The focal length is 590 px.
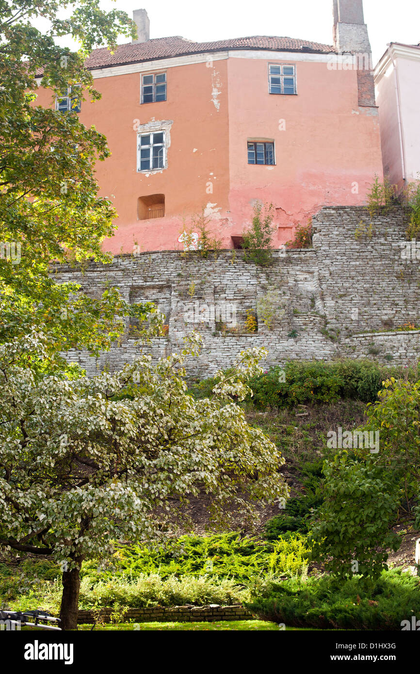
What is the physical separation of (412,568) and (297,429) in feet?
21.0

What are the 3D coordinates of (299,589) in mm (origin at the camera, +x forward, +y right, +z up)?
(9133, 1388, -3894)

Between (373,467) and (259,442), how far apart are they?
242cm

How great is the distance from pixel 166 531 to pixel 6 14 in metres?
10.3

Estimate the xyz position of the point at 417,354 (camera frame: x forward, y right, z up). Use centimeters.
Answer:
(1847, 648, -55)

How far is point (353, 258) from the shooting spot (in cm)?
2081

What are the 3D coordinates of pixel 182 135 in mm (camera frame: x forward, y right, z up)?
(23875, -1105, 8145)

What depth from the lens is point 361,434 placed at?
27.5 ft

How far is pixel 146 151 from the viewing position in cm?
2406

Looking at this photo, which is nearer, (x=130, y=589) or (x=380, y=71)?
(x=130, y=589)

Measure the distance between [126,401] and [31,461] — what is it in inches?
62.0

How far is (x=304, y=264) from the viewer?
20.6m

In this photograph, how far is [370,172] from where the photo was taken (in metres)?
23.2

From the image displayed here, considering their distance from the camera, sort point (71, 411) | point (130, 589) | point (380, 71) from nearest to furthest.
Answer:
1. point (71, 411)
2. point (130, 589)
3. point (380, 71)

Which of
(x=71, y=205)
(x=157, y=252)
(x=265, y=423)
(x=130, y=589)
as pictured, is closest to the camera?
(x=130, y=589)

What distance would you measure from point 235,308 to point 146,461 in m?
12.2

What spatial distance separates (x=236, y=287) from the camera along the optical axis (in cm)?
2006

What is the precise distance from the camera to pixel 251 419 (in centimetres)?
1652

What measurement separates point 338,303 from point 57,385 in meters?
13.8

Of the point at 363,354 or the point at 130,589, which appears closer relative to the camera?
the point at 130,589

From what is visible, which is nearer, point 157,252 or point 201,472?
point 201,472

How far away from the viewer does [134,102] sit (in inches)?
974

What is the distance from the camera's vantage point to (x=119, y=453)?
8.35 meters
